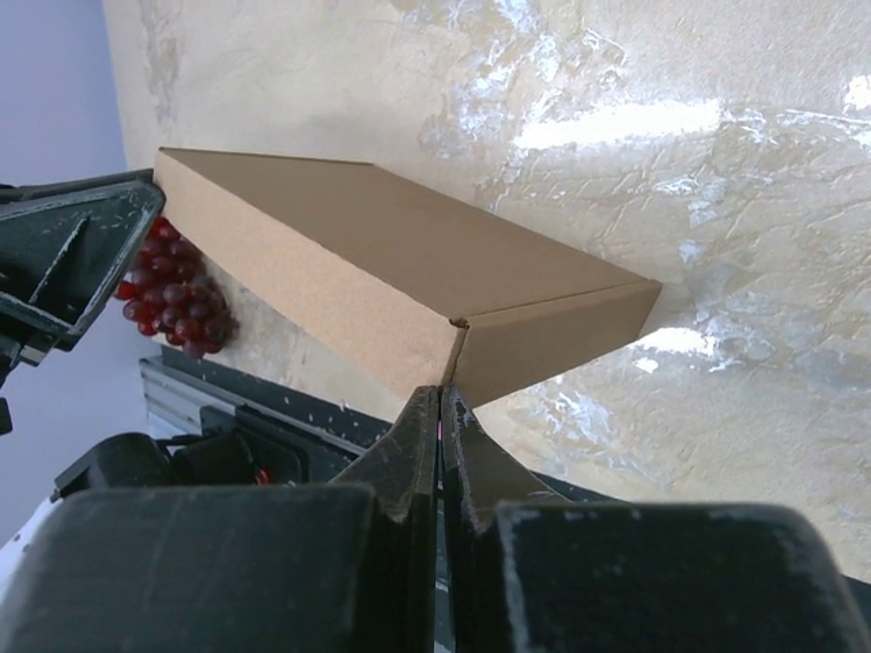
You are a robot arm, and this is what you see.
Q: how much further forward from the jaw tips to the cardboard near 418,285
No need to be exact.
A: 1 inch
